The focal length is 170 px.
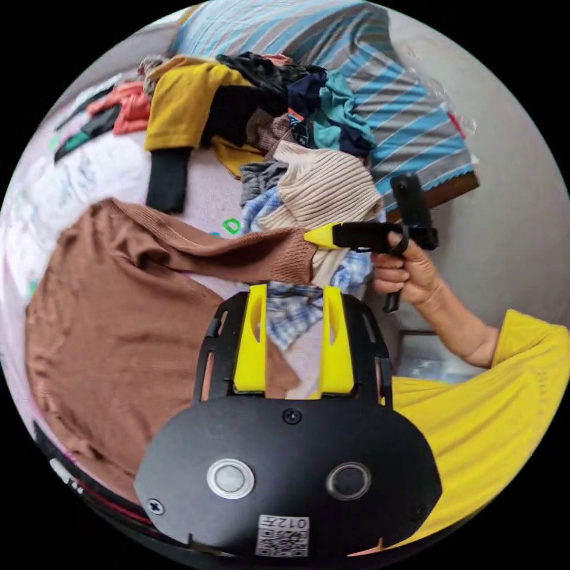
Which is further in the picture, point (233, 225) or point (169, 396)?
point (233, 225)

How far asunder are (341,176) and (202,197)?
12.51 inches

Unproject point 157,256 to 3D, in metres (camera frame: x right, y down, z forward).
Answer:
(-0.227, -0.060, 0.235)

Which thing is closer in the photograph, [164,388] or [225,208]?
[164,388]

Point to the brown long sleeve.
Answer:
(119, 332)

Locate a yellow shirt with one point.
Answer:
(475, 415)

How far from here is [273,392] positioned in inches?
11.77

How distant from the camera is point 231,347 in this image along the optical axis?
0.253 feet

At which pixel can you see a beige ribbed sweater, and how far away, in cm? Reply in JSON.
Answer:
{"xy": [320, 184], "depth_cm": 31.0}

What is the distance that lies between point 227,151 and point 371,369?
1.811 ft

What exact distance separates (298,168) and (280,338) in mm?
370

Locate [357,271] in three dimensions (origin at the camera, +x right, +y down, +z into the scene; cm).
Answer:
(16.5, -4.5, 37.5)

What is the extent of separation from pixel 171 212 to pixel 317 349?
17.61 inches

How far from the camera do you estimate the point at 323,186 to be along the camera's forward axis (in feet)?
1.026

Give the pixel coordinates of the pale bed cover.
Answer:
(89, 178)

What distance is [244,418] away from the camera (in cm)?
4.5

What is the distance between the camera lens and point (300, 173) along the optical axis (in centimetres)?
31.2

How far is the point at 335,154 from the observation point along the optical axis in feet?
1.070

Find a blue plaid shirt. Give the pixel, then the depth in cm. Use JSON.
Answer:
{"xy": [291, 309], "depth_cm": 36.1}

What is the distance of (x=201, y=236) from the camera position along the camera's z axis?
10.87 inches

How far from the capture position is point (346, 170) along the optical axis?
32.5cm
